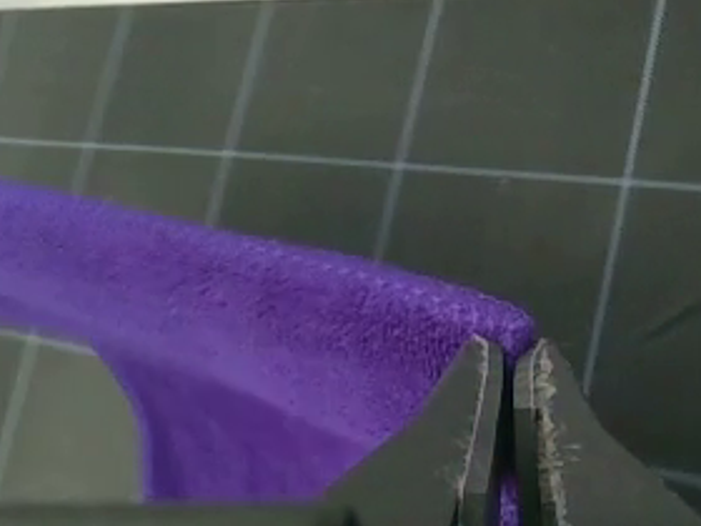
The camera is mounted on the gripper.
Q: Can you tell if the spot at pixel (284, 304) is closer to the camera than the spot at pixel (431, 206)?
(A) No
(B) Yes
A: (B) Yes
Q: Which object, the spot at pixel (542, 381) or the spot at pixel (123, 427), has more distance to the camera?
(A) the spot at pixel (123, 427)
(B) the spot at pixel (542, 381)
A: (A) the spot at pixel (123, 427)
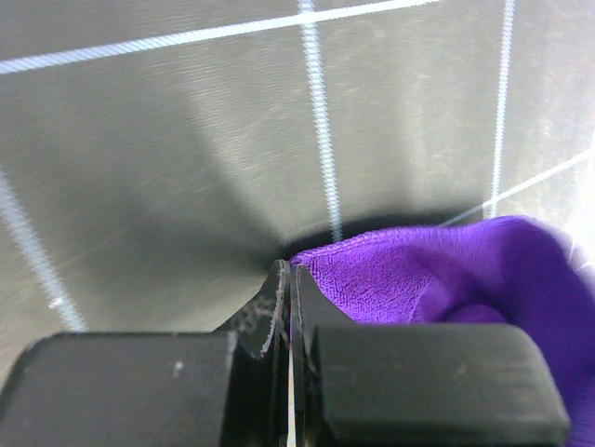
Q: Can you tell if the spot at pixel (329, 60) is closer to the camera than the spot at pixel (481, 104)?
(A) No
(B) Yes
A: (B) Yes
